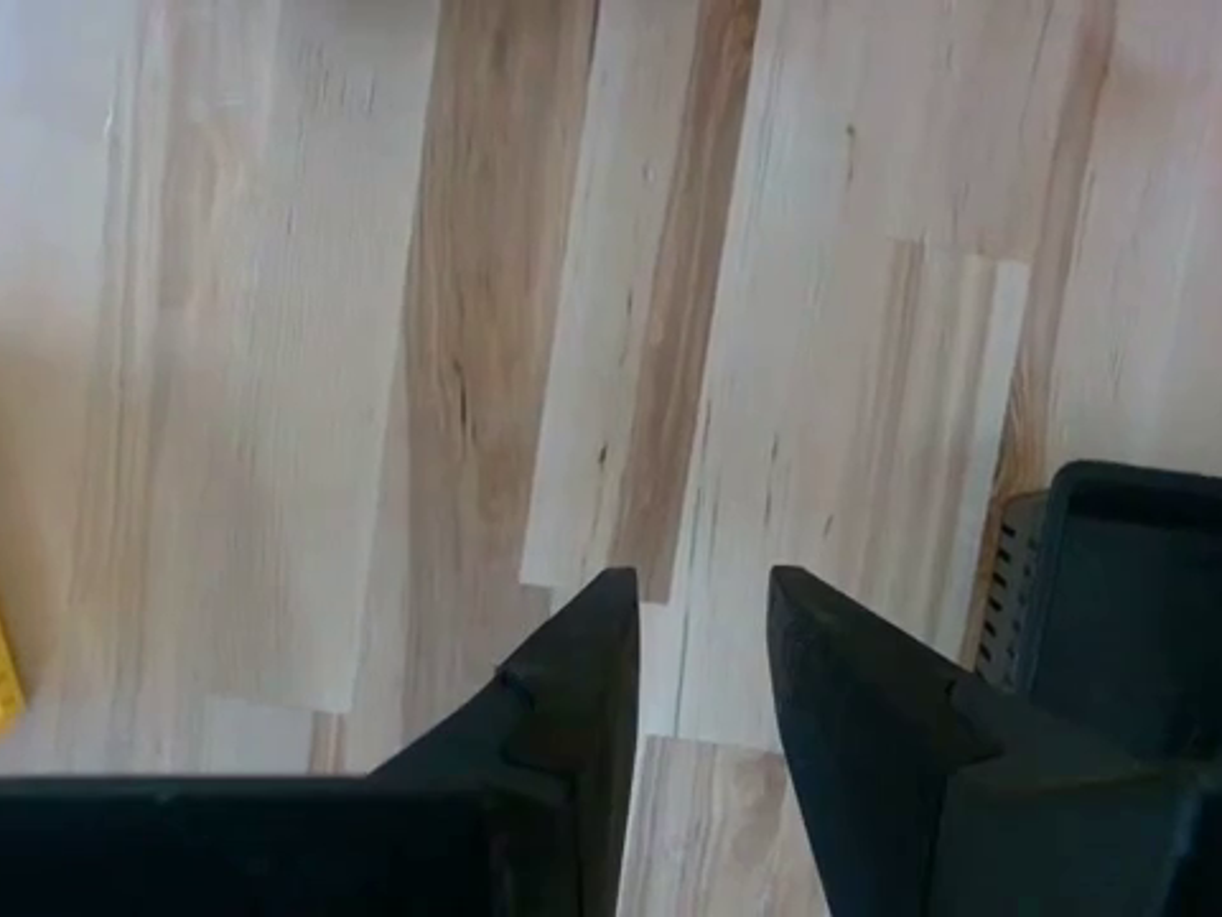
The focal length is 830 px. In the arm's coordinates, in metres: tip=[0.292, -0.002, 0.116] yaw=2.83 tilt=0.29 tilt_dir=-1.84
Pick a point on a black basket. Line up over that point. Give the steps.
Black basket: pixel (1207, 635)
Spot straight below the gripper: (681, 506)
Gap right in the image: about 0.155 m
Gap up in the image: about -0.040 m
Image right, in the arm's axes = (cos(yaw), sin(yaw)) = (cos(2.83), sin(2.83)) = (-0.952, 0.307)
Image up, in the arm's axes = (-sin(yaw), cos(yaw)) = (-0.307, -0.952)
Move = gap right * image right + gap up * image up = 0.155 * (-0.952, 0.307) + (-0.040) * (-0.307, -0.952) = (-0.135, 0.086) m
Goal = tip + move = (0.292, -0.002) + (-0.135, 0.086) = (0.157, 0.084) m
Distance to move = sqrt((-0.135)^2 + 0.086^2) = 0.160 m
Lined up already (within 0.02 m)? 0.160 >= 0.02, so no
